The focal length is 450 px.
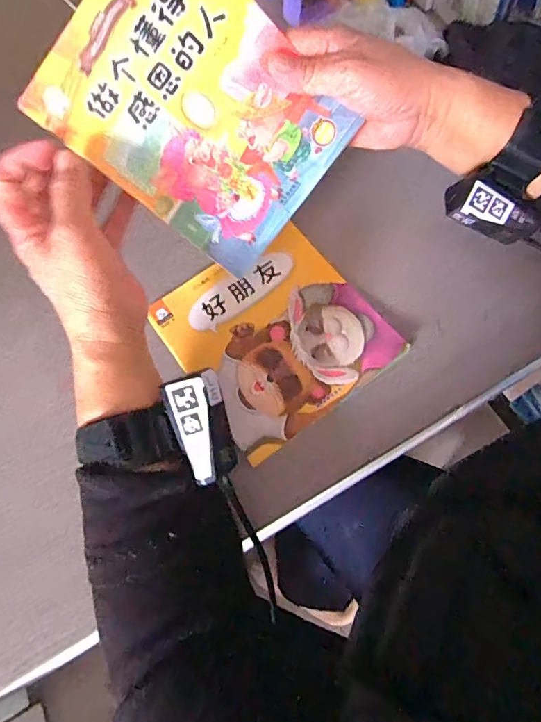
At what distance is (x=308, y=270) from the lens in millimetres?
404

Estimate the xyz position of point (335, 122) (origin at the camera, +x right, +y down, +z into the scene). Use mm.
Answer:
(48, -178, 330)

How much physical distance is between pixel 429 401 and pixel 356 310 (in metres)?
0.096

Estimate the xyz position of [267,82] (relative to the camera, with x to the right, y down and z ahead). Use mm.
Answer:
(-3, -201, 319)

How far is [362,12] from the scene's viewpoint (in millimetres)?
452

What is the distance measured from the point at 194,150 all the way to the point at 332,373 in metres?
0.201

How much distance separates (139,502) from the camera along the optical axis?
274 mm

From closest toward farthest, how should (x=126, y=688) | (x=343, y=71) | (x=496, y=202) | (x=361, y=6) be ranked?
(x=126, y=688), (x=343, y=71), (x=496, y=202), (x=361, y=6)

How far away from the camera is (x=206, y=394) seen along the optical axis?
28.3cm

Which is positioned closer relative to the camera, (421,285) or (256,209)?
(256,209)

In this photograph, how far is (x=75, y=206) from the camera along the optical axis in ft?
0.932

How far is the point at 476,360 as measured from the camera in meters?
0.369

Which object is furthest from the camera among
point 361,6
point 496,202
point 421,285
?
point 361,6

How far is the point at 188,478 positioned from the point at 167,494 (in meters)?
0.016

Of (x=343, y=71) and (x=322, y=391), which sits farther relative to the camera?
(x=322, y=391)

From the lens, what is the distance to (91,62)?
0.294 m

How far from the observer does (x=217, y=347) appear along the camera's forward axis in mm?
385

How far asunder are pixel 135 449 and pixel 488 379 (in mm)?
272

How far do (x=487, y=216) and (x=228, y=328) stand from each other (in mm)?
223

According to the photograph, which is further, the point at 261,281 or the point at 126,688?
the point at 261,281

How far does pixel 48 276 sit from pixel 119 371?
76 mm

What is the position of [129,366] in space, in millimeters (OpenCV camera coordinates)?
(-92, 4, 296)

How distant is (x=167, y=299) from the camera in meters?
0.405
